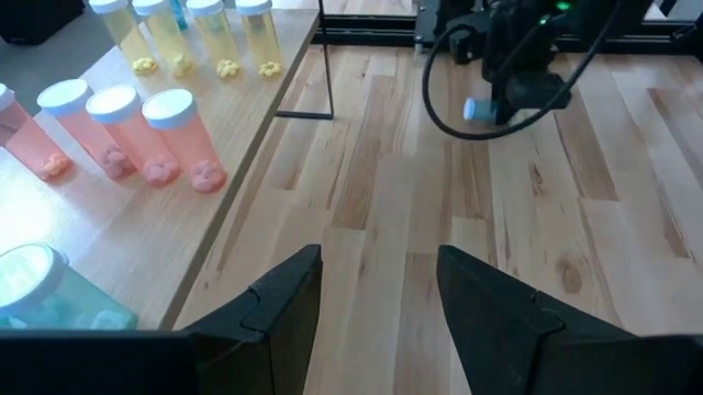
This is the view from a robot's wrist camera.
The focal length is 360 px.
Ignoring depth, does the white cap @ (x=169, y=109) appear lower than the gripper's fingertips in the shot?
No.

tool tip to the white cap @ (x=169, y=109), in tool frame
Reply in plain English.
The gripper-frame move from the fingertips to the white cap @ (x=169, y=109) is 106 millimetres to the left, 37 millimetres up and 91 millimetres forward.

